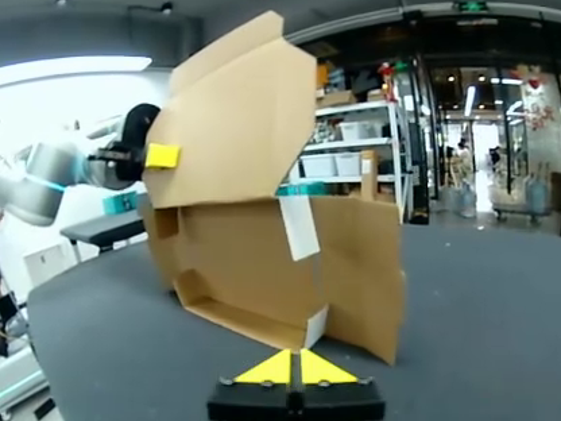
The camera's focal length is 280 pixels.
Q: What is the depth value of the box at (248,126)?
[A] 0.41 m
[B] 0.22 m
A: B
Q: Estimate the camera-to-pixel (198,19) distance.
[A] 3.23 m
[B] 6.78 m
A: A
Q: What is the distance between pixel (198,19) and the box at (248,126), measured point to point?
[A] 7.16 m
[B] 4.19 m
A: B
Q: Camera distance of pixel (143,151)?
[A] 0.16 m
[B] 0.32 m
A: B
